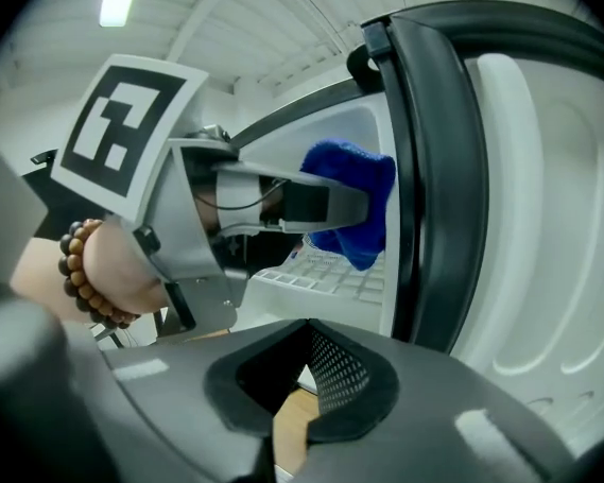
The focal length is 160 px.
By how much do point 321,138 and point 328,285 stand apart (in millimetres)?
194

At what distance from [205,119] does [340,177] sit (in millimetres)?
2225

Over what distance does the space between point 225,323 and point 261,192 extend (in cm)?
10.4

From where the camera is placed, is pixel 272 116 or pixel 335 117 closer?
pixel 335 117

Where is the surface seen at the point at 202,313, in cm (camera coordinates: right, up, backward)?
(-7.6, -5.5, -10.6)

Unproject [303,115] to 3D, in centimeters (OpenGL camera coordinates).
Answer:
(0.0, 11.3, -12.1)

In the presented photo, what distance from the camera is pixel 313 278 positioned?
26.3cm

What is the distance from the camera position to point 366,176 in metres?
0.110

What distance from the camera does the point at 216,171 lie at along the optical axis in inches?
2.97

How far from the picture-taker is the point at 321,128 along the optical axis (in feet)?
0.428

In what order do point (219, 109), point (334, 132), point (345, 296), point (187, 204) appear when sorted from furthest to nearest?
point (219, 109)
point (345, 296)
point (334, 132)
point (187, 204)

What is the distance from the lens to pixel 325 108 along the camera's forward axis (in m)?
0.110

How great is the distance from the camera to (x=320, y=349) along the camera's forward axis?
7.3cm

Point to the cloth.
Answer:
(378, 204)

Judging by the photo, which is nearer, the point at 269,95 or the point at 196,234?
the point at 196,234

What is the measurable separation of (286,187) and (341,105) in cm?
8.8

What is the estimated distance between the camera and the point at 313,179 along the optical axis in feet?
0.316

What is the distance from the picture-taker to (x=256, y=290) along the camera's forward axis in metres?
0.461
